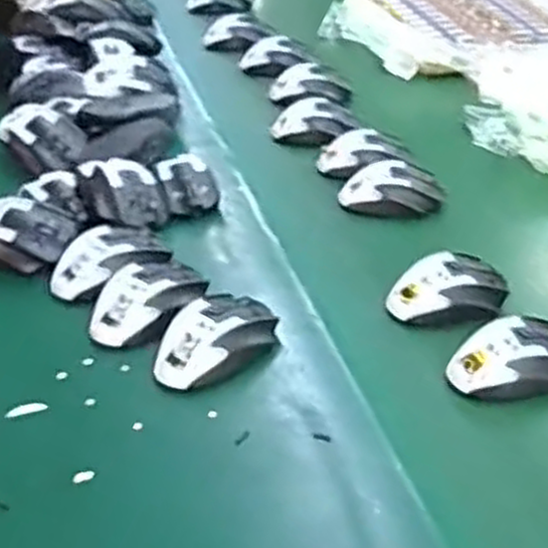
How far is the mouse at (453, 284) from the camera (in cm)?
74.1
